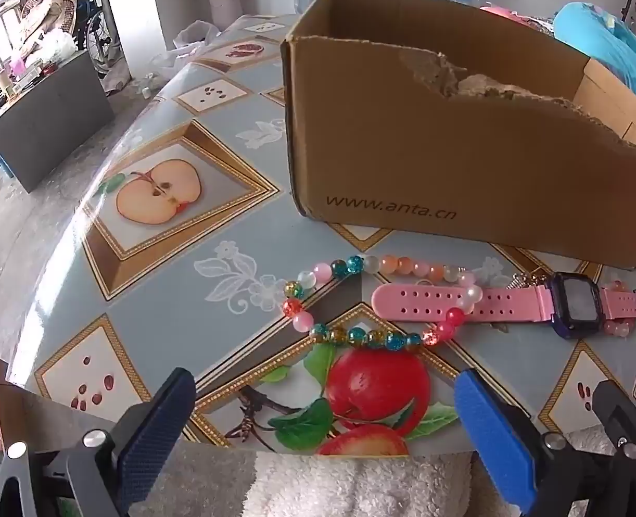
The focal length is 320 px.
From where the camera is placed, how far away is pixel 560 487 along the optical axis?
1.63 inches

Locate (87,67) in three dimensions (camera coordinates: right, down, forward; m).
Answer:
(-0.997, -0.861, 0.939)

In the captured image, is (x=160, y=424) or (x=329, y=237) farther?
(x=329, y=237)

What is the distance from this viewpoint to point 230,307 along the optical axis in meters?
0.173

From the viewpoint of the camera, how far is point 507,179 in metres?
0.148

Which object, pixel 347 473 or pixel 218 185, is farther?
pixel 218 185

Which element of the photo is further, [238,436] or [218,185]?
[218,185]

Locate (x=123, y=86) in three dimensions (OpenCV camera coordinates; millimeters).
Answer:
(-1141, -1043, 1439)

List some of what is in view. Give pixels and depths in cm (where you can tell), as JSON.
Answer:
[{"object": "grey cabinet", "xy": [45, 123]}, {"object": "colourful bead bracelet", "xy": [352, 336]}, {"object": "open cardboard box", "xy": [451, 143], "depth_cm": 13.8}, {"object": "pale pink bead bracelet", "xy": [618, 327]}, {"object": "table", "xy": [154, 268], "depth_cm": 18.4}, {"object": "pink-strapped watch", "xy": [519, 302], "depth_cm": 16.7}]

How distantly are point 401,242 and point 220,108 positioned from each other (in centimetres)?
22.6

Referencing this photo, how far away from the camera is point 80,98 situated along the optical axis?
100.3cm

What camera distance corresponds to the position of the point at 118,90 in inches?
56.16

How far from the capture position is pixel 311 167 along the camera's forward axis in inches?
6.55

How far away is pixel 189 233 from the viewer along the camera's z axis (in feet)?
0.658

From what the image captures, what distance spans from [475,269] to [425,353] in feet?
0.223

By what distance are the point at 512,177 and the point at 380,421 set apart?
0.475ft

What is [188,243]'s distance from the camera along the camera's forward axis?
0.196 m

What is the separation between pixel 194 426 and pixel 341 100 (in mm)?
169
